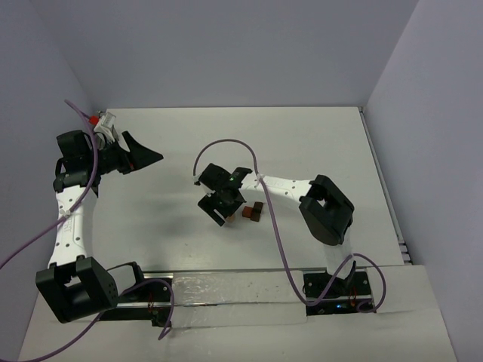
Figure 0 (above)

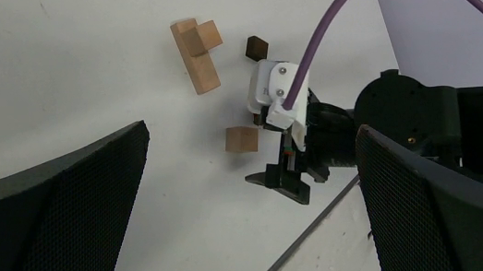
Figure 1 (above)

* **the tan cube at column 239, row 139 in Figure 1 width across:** 41 mm.
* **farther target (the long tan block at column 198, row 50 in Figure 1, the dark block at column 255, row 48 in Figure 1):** The dark block.
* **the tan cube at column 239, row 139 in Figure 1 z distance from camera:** 446 mm.
